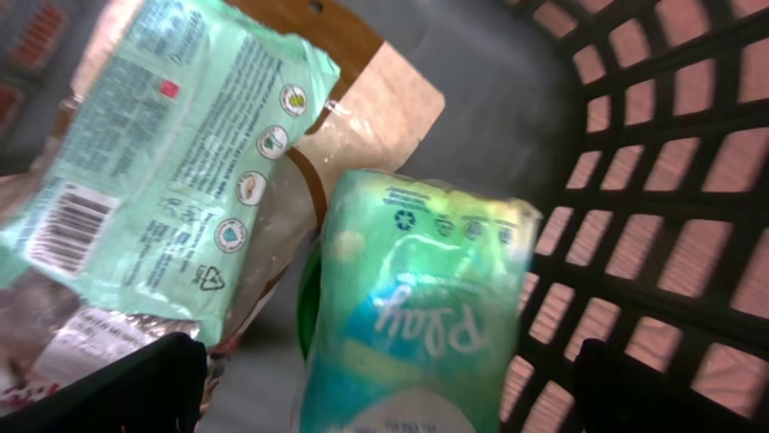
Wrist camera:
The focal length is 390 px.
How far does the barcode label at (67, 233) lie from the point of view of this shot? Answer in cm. 12.6 cm
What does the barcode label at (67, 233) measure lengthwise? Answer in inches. 1.1 in
